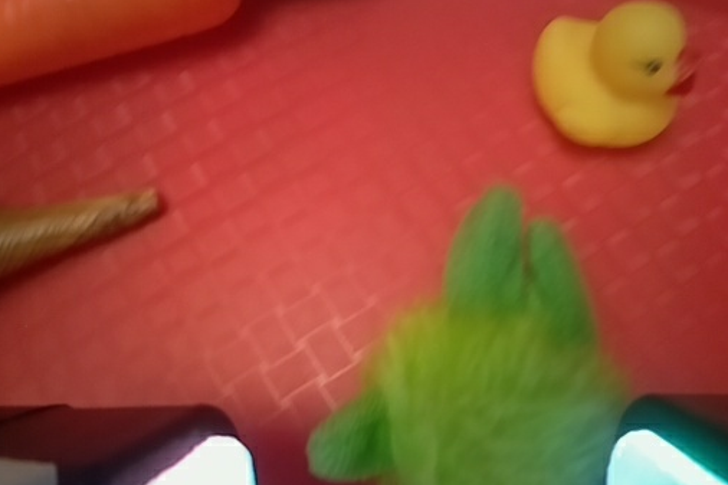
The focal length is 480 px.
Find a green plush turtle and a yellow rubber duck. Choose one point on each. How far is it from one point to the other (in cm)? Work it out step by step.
Green plush turtle: pixel (481, 420), depth ≈ 6.5 cm
Yellow rubber duck: pixel (609, 75), depth ≈ 9.4 cm
Offset in the image plane ≈ 6.7 cm
Depth offset = 9.4 − 6.5 = 2.9 cm
Straight-line distance = √(offset in the image plane² + depth offset²) = √(6.7² + 2.9²) = 7.3 cm
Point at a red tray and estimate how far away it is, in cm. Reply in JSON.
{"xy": [318, 138], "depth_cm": 10.6}
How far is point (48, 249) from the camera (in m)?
0.091
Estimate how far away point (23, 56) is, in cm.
9.6
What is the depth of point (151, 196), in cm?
9.8
